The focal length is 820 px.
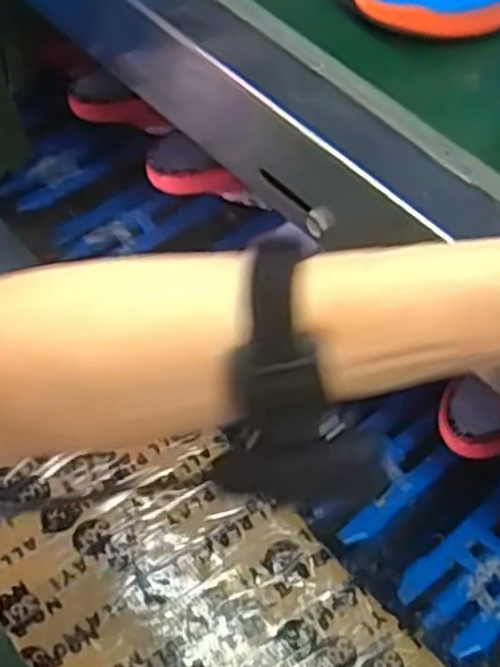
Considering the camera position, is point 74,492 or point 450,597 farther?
point 74,492

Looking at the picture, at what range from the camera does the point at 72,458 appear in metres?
0.757

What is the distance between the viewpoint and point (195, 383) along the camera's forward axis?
306 millimetres

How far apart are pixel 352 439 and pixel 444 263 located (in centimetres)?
50.3

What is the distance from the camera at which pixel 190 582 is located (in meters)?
0.684

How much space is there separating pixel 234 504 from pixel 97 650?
16.3cm

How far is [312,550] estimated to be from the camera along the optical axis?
68.7 cm

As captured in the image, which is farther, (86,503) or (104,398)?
(86,503)

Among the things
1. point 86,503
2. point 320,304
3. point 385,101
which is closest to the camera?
point 320,304

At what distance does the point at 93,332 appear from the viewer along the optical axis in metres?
0.306

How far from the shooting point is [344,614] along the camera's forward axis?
25.57 inches

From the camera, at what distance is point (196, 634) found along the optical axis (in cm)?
65.6

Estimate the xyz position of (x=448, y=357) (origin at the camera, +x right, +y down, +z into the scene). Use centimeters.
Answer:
(7.2, 0.9, 29.0)

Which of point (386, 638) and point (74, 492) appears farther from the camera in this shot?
point (74, 492)

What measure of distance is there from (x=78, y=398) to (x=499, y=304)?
15.7 cm

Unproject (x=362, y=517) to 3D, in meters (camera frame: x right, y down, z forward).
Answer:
(0.104, 0.171, 0.737)

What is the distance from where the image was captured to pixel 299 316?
29.5 centimetres

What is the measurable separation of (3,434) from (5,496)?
452 millimetres

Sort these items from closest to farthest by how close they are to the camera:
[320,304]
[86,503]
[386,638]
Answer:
[320,304], [386,638], [86,503]

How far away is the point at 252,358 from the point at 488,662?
696 mm

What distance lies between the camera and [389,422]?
79.3 centimetres

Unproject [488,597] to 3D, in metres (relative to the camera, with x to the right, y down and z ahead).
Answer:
(0.207, 0.231, 0.679)

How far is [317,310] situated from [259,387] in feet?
0.115
